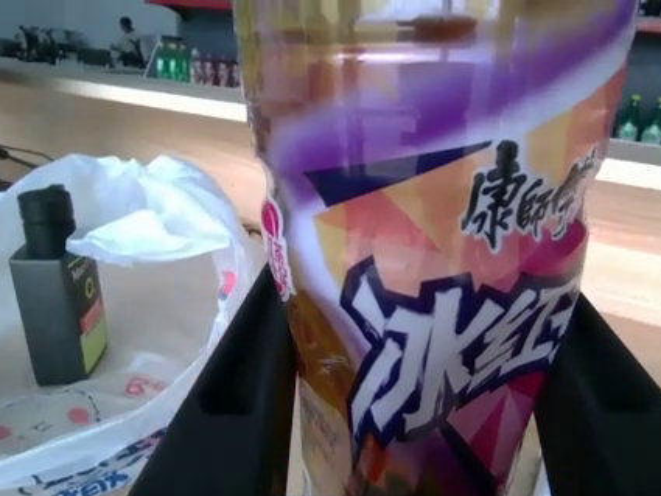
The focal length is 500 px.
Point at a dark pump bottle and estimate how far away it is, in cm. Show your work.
Location: (56, 282)
Opposite edges: (38, 190), (76, 380)
Size in the image = √((76 − 38)² + (380 − 190)²) = 194 px
Physical size ≈ 13.7 cm
Depth = focal length × physical size ÷ size in the image = 500 × 13.7 ÷ 194 = 35.3 cm
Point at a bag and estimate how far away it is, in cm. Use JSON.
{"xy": [153, 227], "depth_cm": 33.5}
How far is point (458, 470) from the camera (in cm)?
9.2
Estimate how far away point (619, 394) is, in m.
0.084
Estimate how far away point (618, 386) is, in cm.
8.5
